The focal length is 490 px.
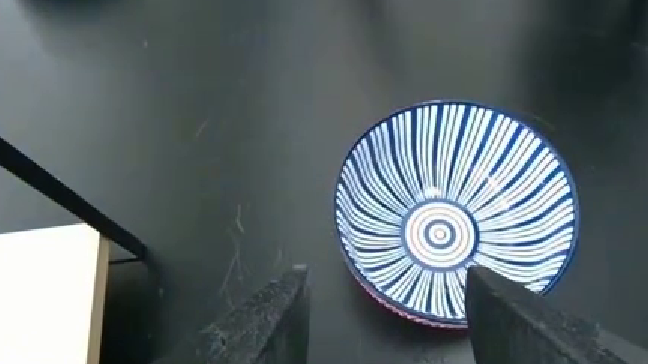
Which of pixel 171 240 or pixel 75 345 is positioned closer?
pixel 75 345

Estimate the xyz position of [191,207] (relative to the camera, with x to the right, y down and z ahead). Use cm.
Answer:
(-8.4, 1.7, 31.4)

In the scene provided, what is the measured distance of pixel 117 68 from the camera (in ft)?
1.220

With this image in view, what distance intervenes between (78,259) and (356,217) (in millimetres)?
149

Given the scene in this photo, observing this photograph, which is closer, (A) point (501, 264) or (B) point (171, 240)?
(A) point (501, 264)

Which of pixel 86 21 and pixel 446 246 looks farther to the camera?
pixel 86 21

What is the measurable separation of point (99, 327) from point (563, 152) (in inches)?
11.32

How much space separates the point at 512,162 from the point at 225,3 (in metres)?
0.254

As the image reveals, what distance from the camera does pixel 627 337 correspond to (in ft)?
0.820

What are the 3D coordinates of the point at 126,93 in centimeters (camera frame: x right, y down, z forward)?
(-14.3, -6.4, 36.1)

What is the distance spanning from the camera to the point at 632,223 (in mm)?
277

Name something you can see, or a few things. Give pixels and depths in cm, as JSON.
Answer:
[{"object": "blue-grey radial bowl", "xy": [456, 219], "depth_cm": 28.1}]

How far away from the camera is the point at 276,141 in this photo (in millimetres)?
329

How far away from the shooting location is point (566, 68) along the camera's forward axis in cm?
32.8

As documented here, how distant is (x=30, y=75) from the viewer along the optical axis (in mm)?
378

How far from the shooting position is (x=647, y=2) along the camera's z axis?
0.345 m

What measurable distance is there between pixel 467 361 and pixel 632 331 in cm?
9.1

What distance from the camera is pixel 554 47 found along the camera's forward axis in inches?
13.28
